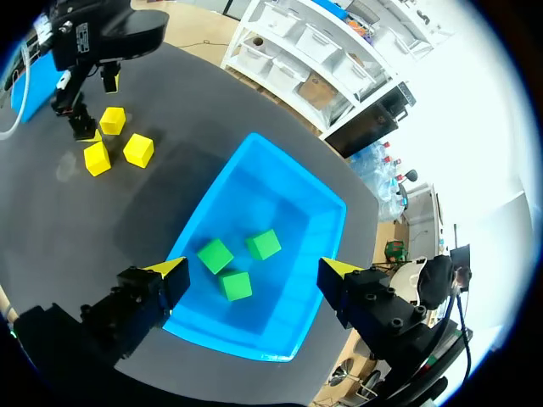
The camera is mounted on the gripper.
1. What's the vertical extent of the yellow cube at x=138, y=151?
approximately 3.0 centimeters
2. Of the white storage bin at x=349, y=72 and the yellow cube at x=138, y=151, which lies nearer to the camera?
the yellow cube
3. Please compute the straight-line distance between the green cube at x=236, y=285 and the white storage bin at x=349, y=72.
approximately 135.7 centimeters
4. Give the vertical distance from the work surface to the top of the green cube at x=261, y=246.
approximately 3.8 centimeters
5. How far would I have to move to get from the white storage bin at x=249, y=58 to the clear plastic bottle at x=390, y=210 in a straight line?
approximately 163.2 centimeters
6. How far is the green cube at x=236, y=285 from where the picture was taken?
approximately 17.6 centimeters
